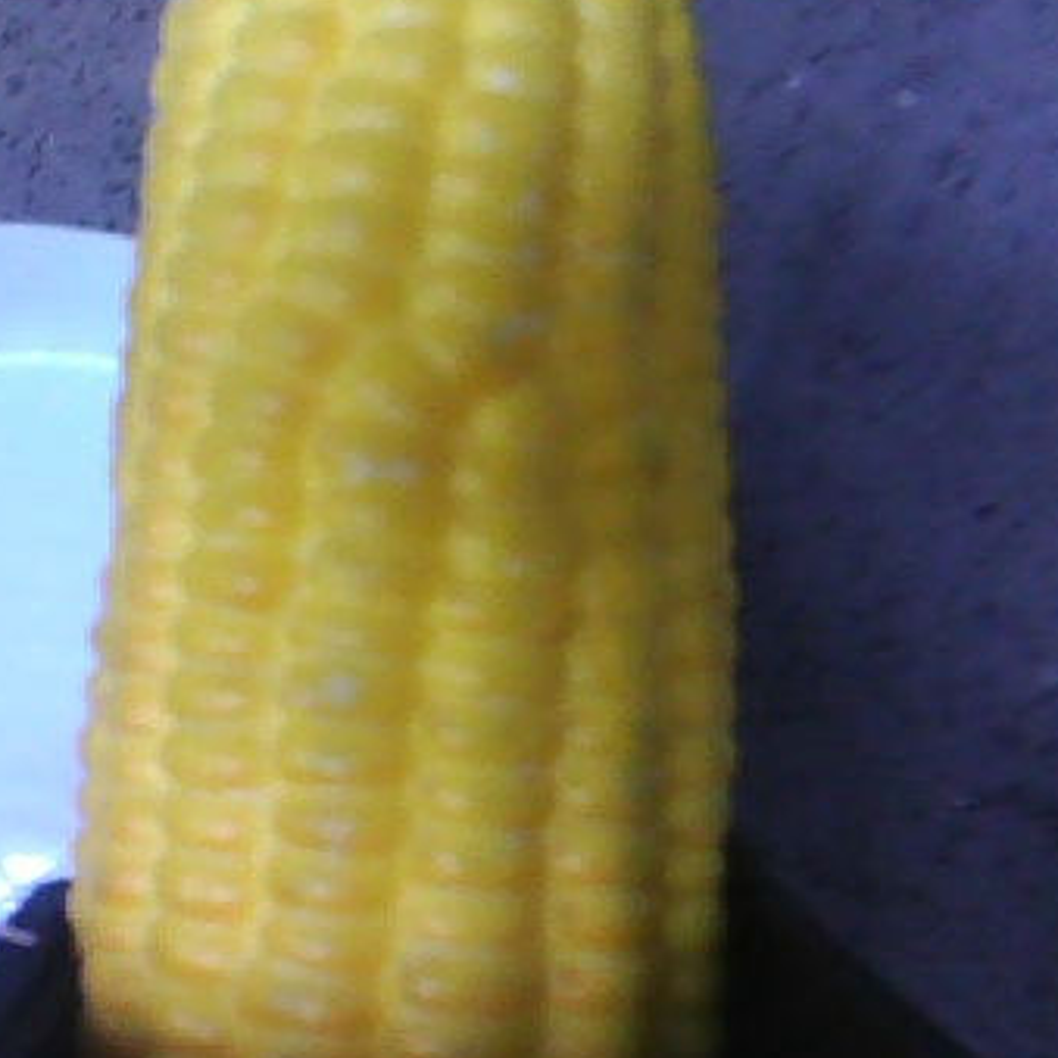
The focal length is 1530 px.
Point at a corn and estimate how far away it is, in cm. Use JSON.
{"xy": [413, 744], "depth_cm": 8.9}
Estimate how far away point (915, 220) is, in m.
0.217
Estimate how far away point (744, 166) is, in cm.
22.2
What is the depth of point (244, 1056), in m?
0.088
